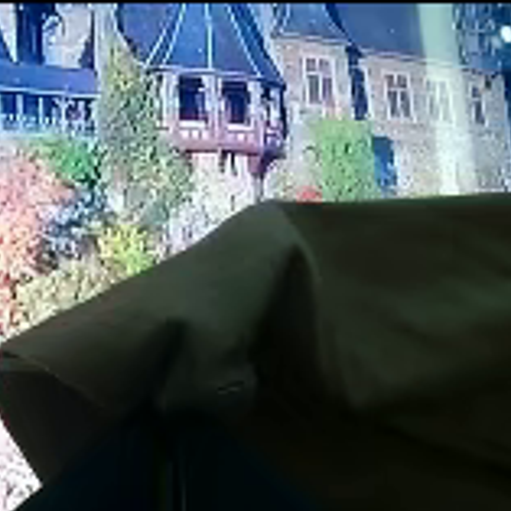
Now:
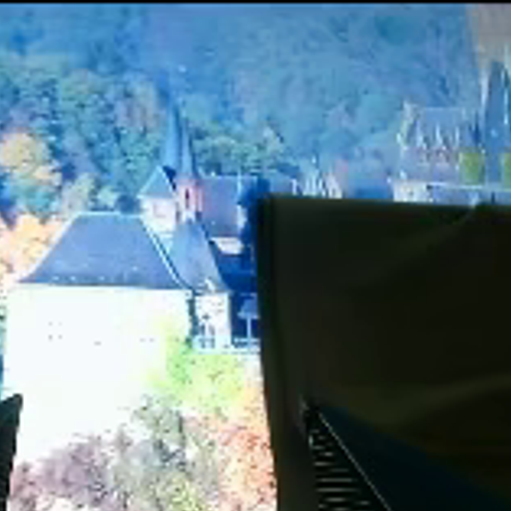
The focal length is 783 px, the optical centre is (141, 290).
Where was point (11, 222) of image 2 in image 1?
out of view
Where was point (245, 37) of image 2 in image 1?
out of view
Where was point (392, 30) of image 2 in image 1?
out of view
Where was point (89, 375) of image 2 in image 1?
out of view
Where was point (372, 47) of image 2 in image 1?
out of view
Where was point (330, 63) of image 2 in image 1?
out of view
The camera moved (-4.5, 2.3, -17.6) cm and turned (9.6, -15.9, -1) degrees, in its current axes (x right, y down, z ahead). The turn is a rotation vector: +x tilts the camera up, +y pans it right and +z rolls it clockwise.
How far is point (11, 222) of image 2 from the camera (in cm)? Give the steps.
Same point in image 1: out of view, so can't triangulate
Depth ≈ 45.6 cm
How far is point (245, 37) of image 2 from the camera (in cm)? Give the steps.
Same point in image 1: out of view, so can't triangulate
Depth ≈ 50.8 cm
